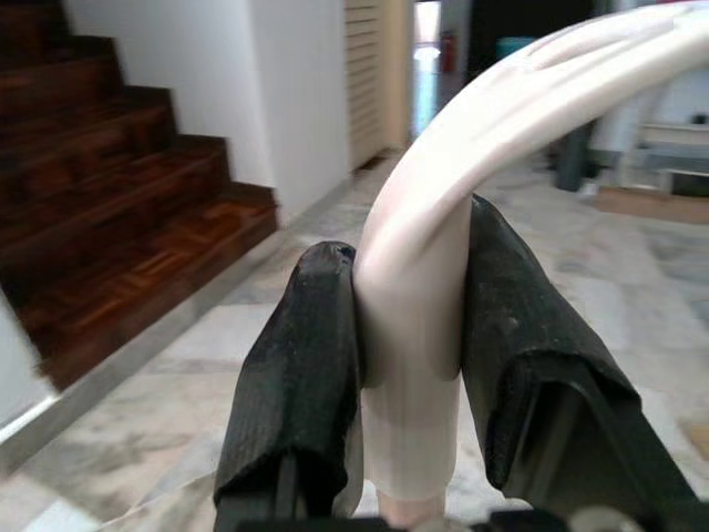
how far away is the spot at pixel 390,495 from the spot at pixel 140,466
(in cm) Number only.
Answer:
99.4
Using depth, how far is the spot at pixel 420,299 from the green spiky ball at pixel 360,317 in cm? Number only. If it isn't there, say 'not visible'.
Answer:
not visible
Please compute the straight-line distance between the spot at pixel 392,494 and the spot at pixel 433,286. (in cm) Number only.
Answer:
6.0
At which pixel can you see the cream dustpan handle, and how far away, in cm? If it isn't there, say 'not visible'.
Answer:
443,222, 6.4 centimetres
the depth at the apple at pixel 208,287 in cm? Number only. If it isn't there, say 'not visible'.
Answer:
not visible
